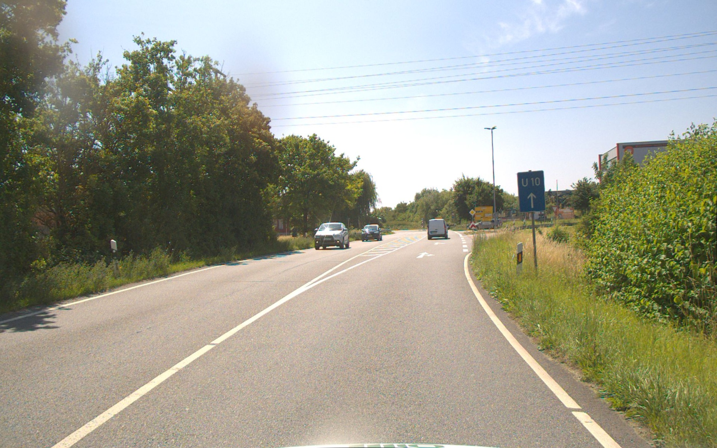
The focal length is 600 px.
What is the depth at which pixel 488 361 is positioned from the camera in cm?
660

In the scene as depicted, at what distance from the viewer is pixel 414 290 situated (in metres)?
13.3

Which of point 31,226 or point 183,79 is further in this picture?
point 183,79

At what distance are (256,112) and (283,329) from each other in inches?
996

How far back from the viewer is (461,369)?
6341 millimetres

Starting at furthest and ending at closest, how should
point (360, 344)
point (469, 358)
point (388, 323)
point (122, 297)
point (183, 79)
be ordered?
1. point (183, 79)
2. point (122, 297)
3. point (388, 323)
4. point (360, 344)
5. point (469, 358)

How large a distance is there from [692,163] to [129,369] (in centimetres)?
883

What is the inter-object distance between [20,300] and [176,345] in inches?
184

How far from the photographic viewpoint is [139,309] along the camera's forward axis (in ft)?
33.7

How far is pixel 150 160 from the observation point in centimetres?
2199

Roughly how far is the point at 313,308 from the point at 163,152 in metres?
14.1

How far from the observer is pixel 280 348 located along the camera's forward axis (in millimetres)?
7228

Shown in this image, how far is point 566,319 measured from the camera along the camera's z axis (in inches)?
309

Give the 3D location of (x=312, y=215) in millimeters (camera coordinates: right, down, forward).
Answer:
(-6077, -590, 70191)

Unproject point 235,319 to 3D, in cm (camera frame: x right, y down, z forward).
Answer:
(-197, 145, 925)

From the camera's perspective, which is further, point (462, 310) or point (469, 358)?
point (462, 310)

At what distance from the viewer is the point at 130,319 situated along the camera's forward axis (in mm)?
9298

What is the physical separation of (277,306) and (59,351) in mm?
4230

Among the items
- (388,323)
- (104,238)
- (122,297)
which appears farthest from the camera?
(104,238)

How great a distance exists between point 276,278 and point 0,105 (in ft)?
24.3

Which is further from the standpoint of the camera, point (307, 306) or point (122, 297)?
point (122, 297)

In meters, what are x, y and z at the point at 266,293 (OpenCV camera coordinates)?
(-2.05, 1.46, 12.70)

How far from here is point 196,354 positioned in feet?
22.6
